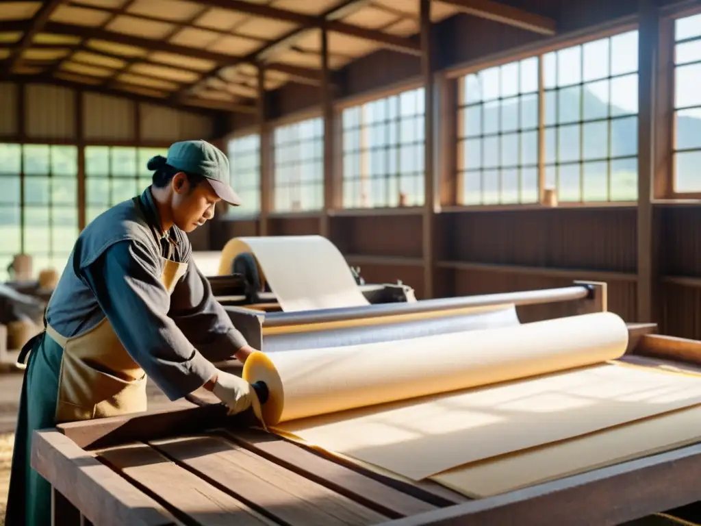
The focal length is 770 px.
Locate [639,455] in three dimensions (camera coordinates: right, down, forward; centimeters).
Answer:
(61, 41, 163)

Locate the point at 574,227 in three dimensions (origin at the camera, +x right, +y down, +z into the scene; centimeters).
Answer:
(187, -30, 644)

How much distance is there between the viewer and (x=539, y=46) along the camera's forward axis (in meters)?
6.64

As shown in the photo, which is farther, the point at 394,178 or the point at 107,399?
the point at 394,178

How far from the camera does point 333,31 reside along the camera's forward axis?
8.15 meters

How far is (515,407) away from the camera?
2.09 meters

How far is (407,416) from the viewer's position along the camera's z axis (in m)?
2.03

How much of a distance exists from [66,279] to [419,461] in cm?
97

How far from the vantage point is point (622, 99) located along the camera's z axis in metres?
6.04

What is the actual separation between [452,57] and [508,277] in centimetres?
232

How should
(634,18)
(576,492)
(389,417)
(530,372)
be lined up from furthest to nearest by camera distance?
(634,18), (530,372), (389,417), (576,492)

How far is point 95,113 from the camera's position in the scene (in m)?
13.1

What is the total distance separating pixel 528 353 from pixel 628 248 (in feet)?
12.8

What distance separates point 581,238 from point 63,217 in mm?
9515

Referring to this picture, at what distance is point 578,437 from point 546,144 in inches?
209

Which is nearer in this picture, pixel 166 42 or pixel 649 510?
pixel 649 510

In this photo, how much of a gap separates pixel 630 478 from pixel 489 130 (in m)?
6.33

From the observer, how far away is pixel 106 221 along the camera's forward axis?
5.76 feet

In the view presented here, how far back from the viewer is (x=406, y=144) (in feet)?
28.2

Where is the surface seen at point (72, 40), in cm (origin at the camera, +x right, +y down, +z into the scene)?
(-381, -305, 1059)

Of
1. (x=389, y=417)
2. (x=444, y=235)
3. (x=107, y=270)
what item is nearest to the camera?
(x=107, y=270)

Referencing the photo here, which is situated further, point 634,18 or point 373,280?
point 373,280

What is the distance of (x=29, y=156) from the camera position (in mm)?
12750
